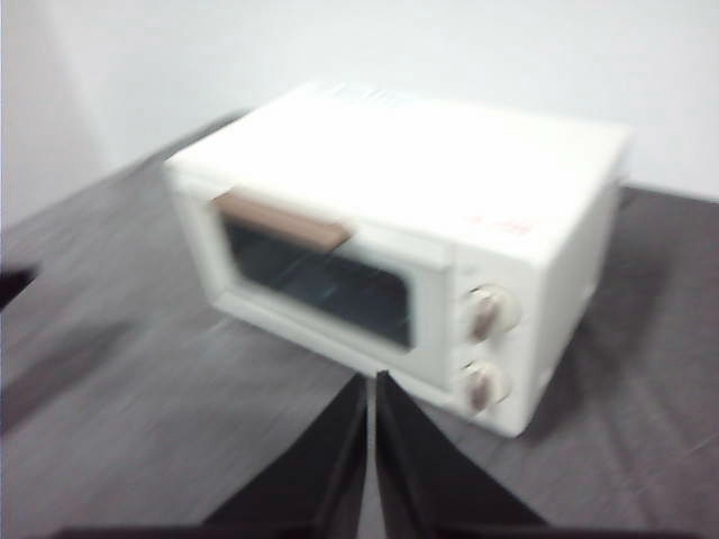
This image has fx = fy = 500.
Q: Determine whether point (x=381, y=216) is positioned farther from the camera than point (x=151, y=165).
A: nope
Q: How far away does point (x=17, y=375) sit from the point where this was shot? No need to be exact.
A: roughly 552 millimeters
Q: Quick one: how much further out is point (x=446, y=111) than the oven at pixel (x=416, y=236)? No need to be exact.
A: roughly 142 millimeters
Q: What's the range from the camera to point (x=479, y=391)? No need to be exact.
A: roughly 376 millimeters
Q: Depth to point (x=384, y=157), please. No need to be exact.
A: roughly 429 millimeters
